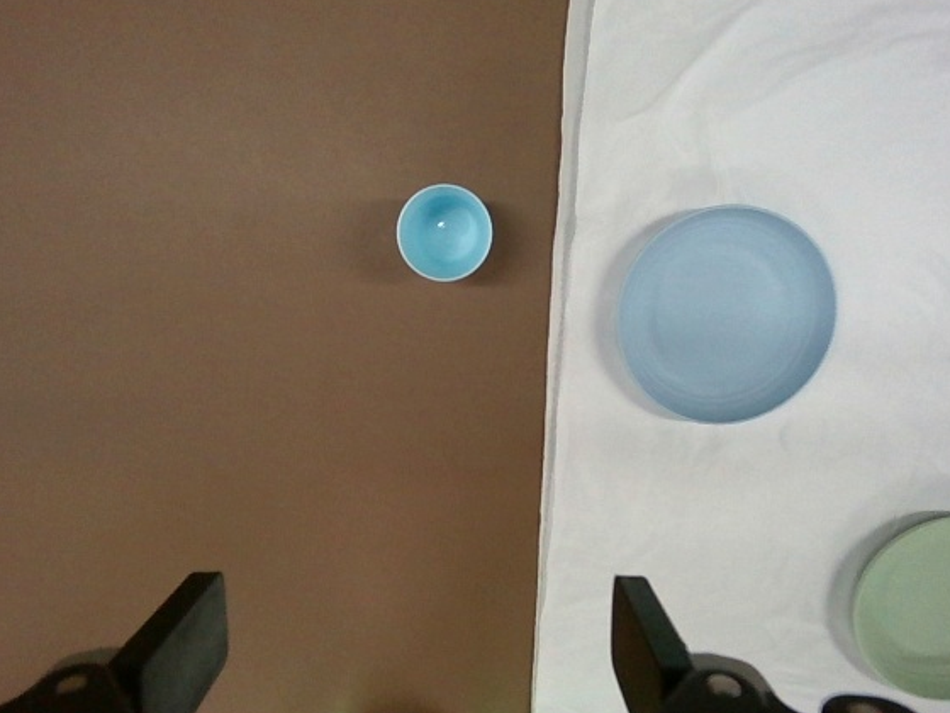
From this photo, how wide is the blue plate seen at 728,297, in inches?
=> I'd put it at 7.9 inches.
